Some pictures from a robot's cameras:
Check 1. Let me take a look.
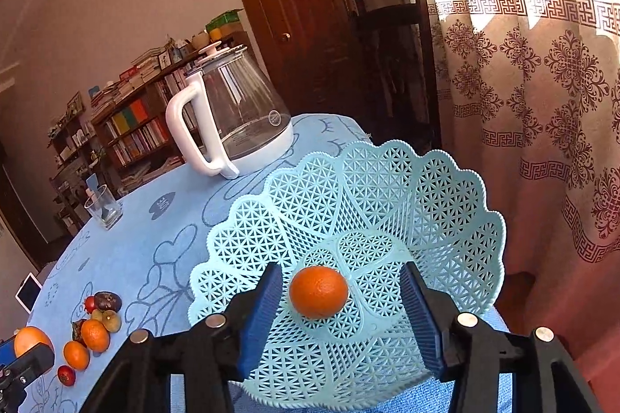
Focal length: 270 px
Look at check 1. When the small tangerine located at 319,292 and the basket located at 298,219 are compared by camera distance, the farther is the basket.
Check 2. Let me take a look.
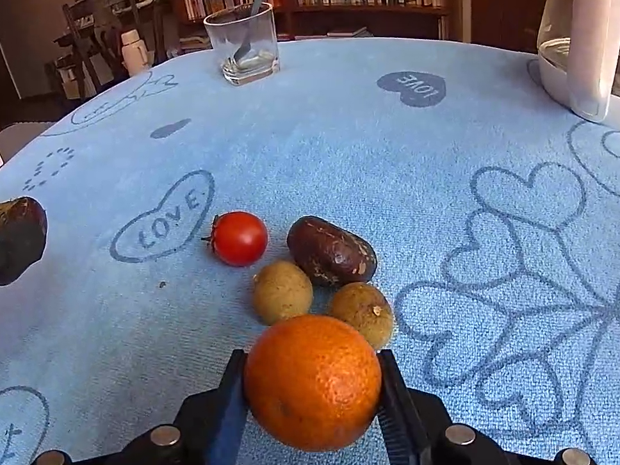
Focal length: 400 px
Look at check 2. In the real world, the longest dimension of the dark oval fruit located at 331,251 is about 0.040 m.
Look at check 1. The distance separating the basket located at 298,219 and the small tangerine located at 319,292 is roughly 0.103 m.
